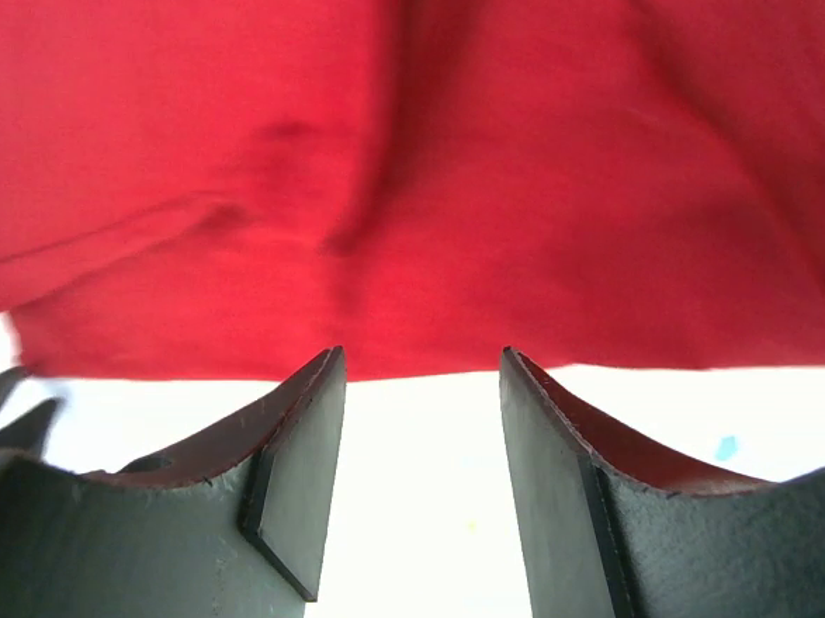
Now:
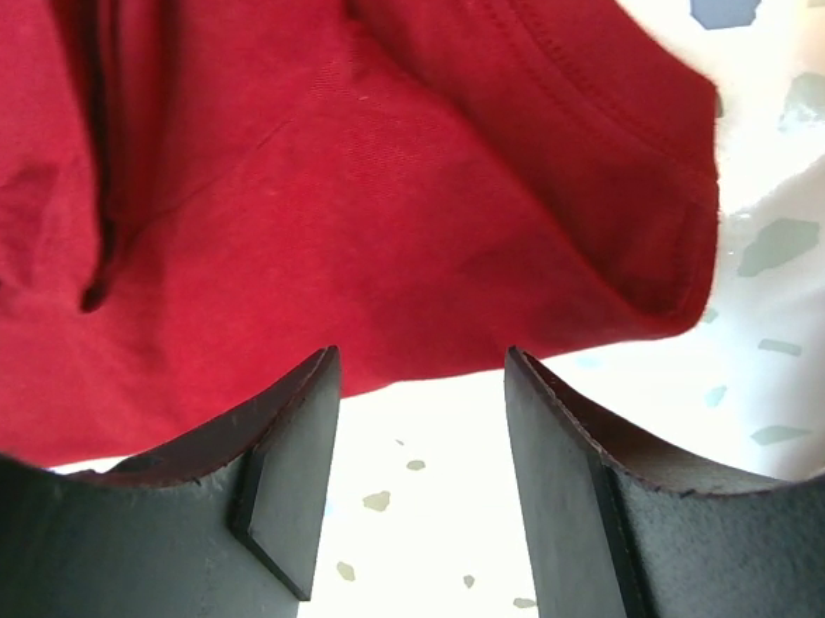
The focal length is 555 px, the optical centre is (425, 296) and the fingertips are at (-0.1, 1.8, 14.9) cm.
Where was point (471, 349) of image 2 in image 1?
[659, 345]
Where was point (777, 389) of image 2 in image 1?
out of view
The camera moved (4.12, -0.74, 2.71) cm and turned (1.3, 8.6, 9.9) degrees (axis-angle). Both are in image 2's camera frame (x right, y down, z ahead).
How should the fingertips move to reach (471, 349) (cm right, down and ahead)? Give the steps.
Same point in image 1: (659, 345)
Lens distortion: small
With the camera's turn undone = (659, 345) rotated by (-1.3, -8.6, -9.9) degrees = (572, 323)
Parallax in x = 572 - 471 = 101 px
Pixels from centre = 572 - 425 = 147 px
Depth = (focal length · move right - pixels from centre · move ahead) / parallax = (555 · 4.12 - 147 · 2.71) / 101 = (2286.6 - 398.37) / 101 = 1888.23 / 101 = 18.7 cm
Right of the camera = (x - centre x) · depth / focal length = (471 - 425) · 18.7 / 555 = 1.5 cm
Down from the camera = (y - centre y) · depth / focal length = (349 - 296) · 18.7 / 555 = 1.8 cm
From the fingertips = (right, down, depth) - fingertips = (1.5, 1.8, 18.7) - (-0.1, 1.8, 14.9) = (1.6, 0.0, 3.8) cm
Would closing now pinch that exact spot? no
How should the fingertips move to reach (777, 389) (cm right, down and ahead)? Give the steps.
Same point in image 1: out of view, so can't triangulate
Depth ≈ 15.8 cm
Right of the camera ≈ 10.2 cm
Down from the camera ≈ 2.7 cm
From the fingertips = (right, down, depth) - fingertips = (10.2, 2.7, 15.8) - (-0.1, 1.8, 14.9) = (10.3, 0.9, 0.9) cm
Would closing now pinch that exact spot? no
